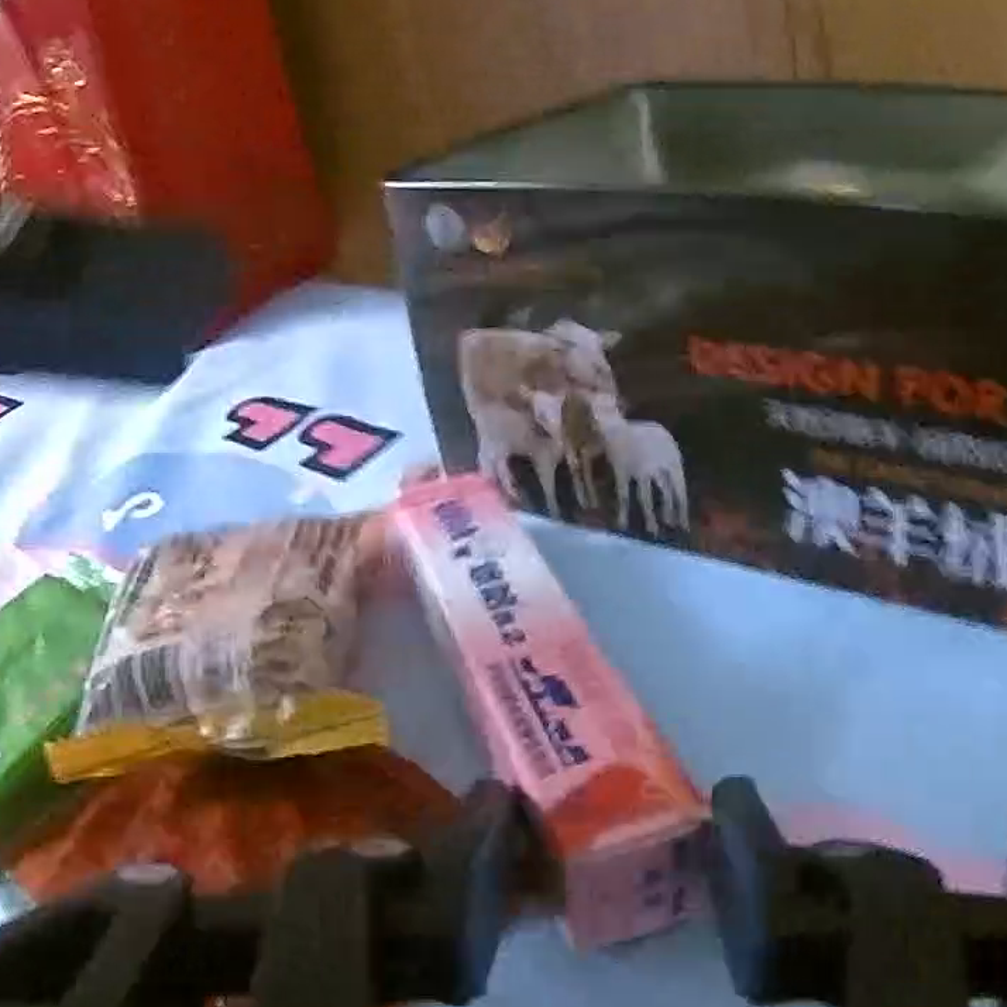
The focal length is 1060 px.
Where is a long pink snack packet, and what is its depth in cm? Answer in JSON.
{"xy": [566, 731], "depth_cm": 14.1}
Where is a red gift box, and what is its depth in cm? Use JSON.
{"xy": [120, 81], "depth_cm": 33.1}
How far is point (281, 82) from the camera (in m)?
0.40
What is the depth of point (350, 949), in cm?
7.5
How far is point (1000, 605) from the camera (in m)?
0.19
